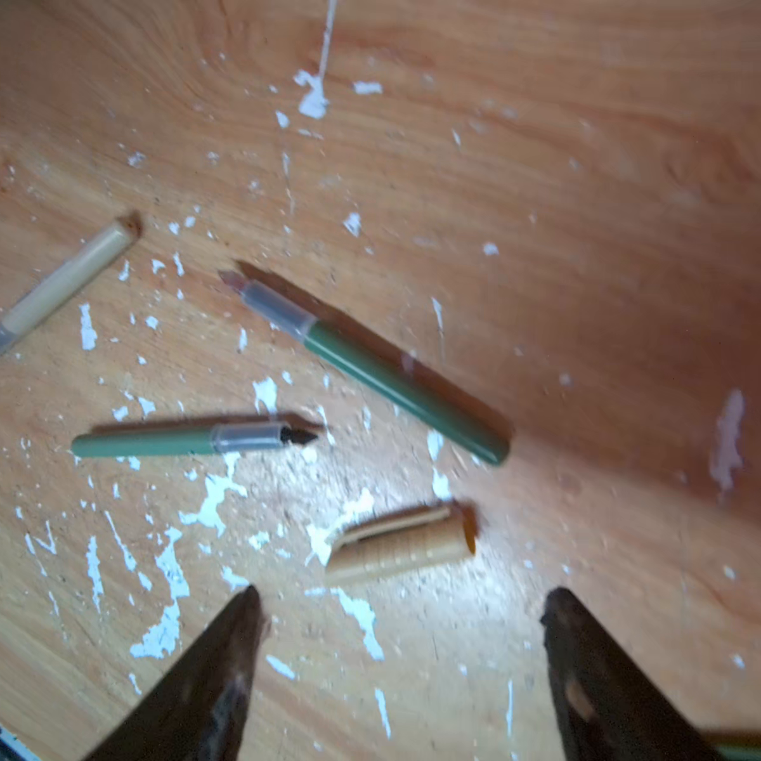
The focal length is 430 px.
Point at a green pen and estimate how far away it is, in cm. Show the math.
Pixel: (266, 302)
Endpoints: (219, 274), (506, 456)
Size in the image = √((506 − 219)² + (456 − 274)²) = 340 px
Real size ≈ 12.9 cm
Depth = focal length × real size ÷ size in the image = 430 × 12.9 ÷ 340 = 16.3 cm
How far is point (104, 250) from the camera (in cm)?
18.0
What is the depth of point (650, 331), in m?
0.133
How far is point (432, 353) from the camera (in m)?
0.153
